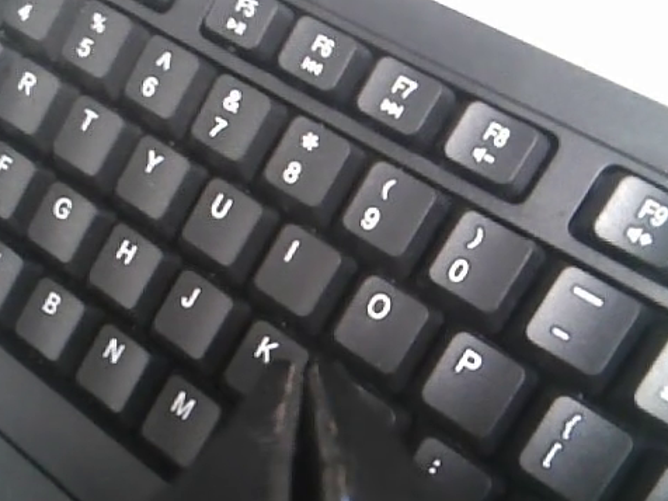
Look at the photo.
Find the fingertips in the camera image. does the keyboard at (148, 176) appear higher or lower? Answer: higher
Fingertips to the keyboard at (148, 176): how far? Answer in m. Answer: 0.066
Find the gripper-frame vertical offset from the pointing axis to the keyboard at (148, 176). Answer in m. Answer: 0.038 up
